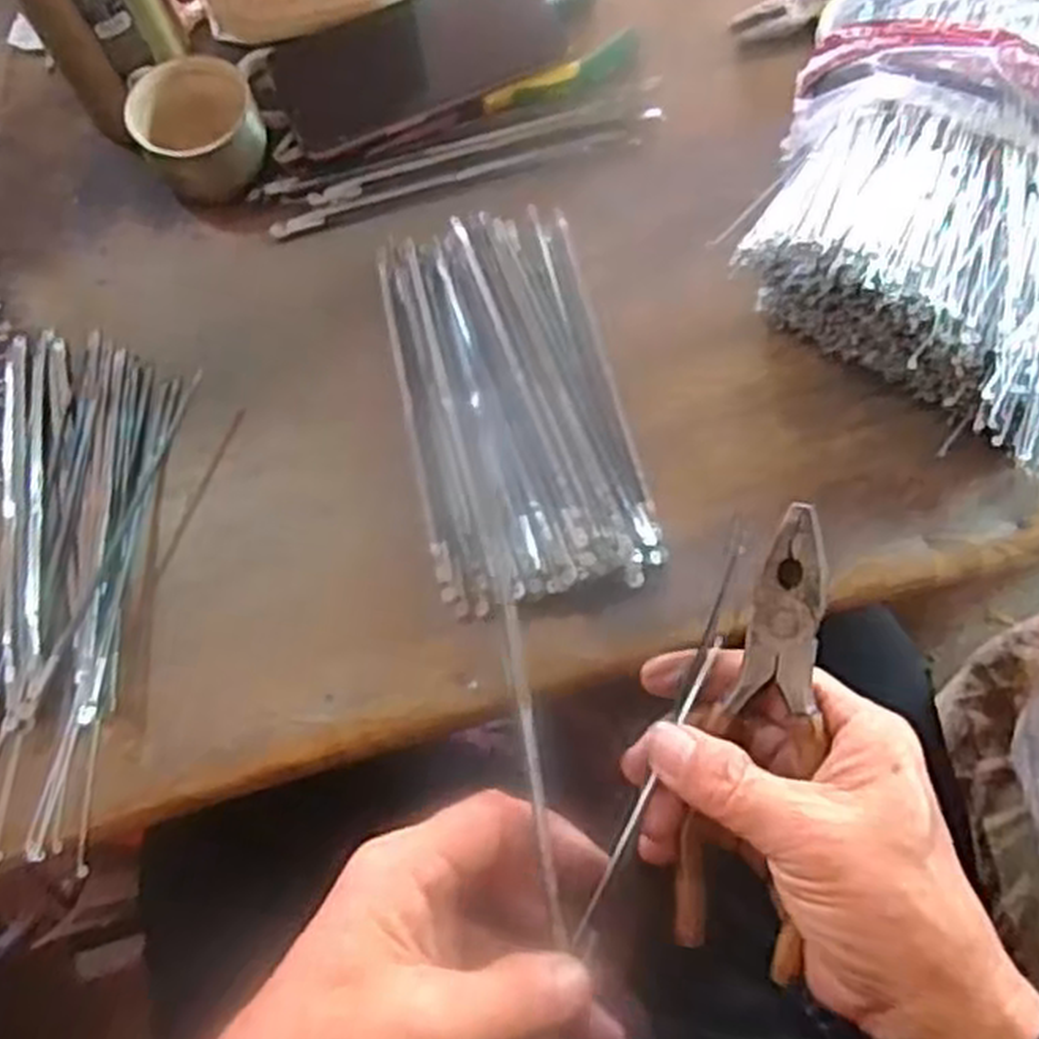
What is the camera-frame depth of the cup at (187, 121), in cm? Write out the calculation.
Edges: (197, 54), (197, 206)
Actual size across the line of sight ≈ 8.0 cm
Size in the image = 206 − 54 = 152 px
Focal length ≈ 990 px
Distance = focal length × actual size ÷ size in the image = 990 × 8.0 ÷ 152 = 52.1 cm
